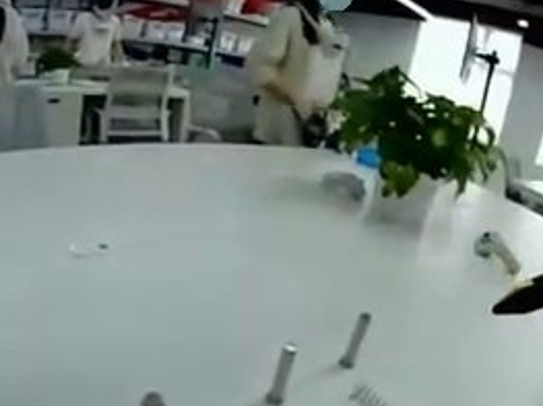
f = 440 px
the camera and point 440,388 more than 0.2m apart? yes
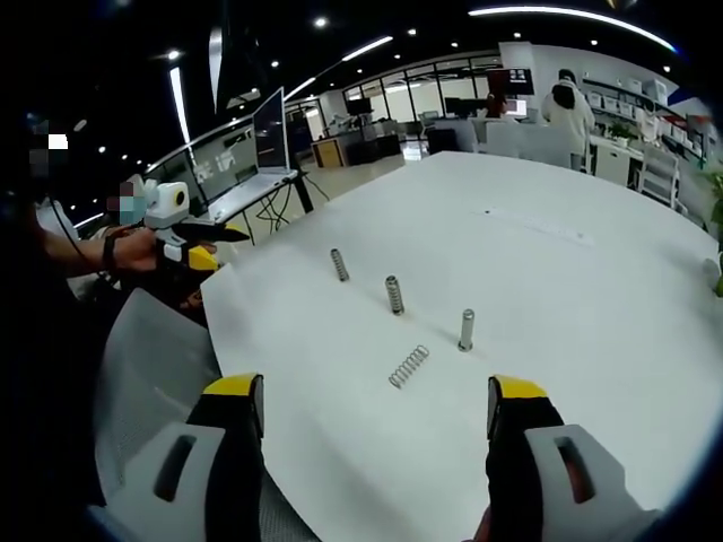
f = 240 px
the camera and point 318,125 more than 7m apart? no
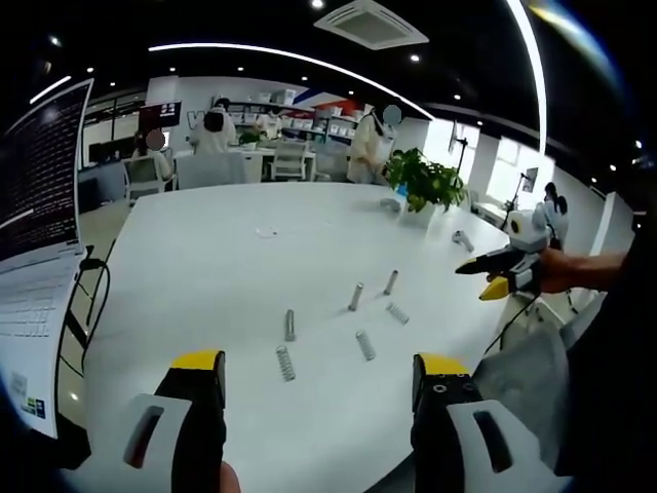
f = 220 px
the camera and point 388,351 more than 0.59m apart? no
